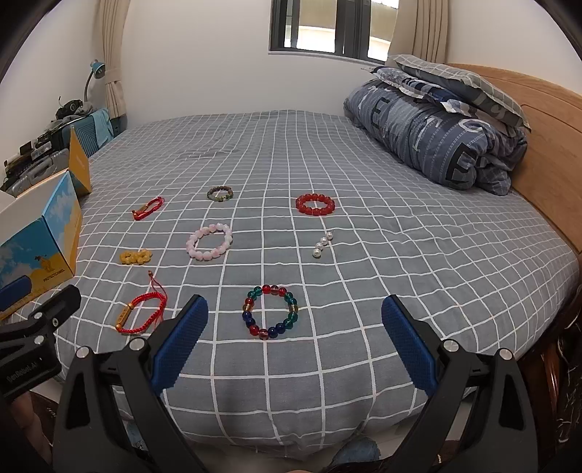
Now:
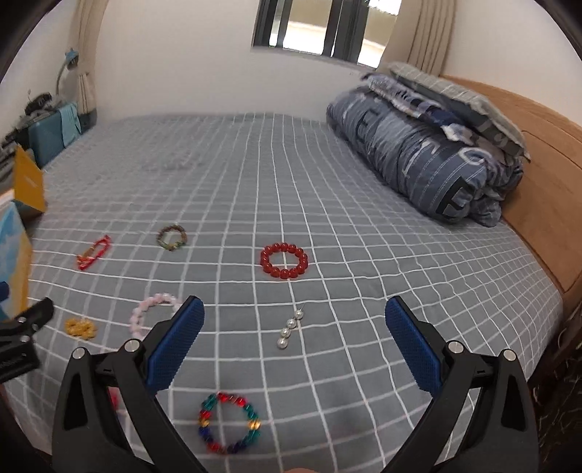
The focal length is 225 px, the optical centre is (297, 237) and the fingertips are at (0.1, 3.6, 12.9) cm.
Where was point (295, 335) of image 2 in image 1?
[327, 250]
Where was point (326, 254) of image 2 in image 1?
[350, 202]
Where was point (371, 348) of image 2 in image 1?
[391, 261]
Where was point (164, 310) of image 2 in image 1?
[216, 238]
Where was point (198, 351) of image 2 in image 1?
[247, 260]
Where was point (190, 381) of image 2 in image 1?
[238, 280]
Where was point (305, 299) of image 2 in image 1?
[334, 227]
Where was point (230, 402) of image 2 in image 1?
[273, 292]
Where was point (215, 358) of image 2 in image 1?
[261, 263]
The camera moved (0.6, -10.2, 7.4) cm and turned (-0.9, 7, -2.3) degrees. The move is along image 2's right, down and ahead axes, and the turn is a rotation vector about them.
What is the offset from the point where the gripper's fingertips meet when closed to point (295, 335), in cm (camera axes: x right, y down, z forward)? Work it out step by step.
Same point in image 1: (327, 250)
Lens distortion: too large to triangulate
Depth by eye ≈ 24.6 cm
Right of the camera ≈ -0.3 cm
Down from the camera ≈ 11.5 cm
From the fingertips = (right, down, depth) - fingertips = (-0.3, 11.5, 24.6) - (0.1, 3.6, 12.9) = (-0.4, 7.9, 11.7) cm
Between the fingers? no
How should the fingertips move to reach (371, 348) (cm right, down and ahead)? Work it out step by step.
Same point in image 1: (391, 261)
Lens distortion: too large to triangulate
Depth by eye ≈ 24.1 cm
Right of the camera ≈ 9.0 cm
Down from the camera ≈ 13.7 cm
From the fingertips = (right, down, depth) - fingertips = (9.0, 13.7, 24.1) - (0.1, 3.6, 12.9) = (8.9, 10.1, 11.2) cm
Between the fingers? no
